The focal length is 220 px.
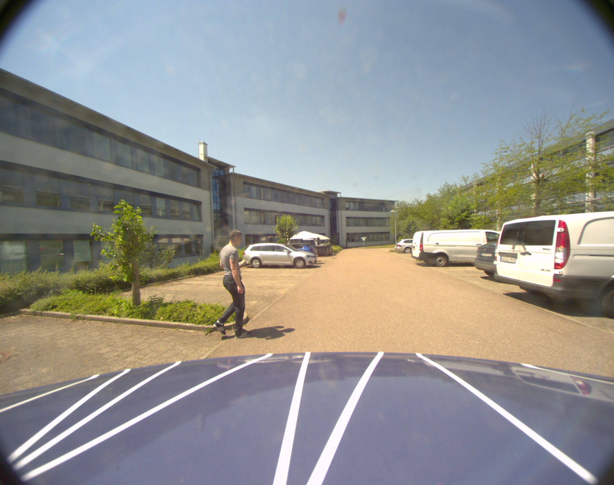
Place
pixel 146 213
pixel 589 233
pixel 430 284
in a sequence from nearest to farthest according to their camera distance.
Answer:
pixel 589 233 < pixel 430 284 < pixel 146 213

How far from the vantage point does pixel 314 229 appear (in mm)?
36689

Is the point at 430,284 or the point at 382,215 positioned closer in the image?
the point at 430,284

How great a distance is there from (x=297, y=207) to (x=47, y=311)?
98.5 ft

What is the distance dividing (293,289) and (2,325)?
6590mm

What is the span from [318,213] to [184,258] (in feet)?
76.7

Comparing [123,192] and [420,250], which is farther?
[123,192]

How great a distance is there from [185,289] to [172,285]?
0.90 m

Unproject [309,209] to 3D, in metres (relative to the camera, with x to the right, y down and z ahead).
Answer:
(0.15, -5.84, 35.75)

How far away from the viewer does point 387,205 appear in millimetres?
47968

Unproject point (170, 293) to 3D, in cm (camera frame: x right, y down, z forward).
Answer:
(-462, 162, 724)

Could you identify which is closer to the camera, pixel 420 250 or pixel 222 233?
pixel 420 250

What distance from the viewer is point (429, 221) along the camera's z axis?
34106 mm

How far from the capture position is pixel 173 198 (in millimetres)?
17748

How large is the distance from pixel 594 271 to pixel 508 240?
1.53 m

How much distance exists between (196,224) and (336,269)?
14750mm

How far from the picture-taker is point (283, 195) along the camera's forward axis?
31.3 metres

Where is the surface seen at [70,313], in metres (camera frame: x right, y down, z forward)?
(-5.11, 1.48, 4.64)

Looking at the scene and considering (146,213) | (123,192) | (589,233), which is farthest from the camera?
(146,213)

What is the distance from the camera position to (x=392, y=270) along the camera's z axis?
443 inches

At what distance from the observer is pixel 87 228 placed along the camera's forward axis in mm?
12278

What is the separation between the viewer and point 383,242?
47556 millimetres

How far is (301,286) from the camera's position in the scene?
806cm
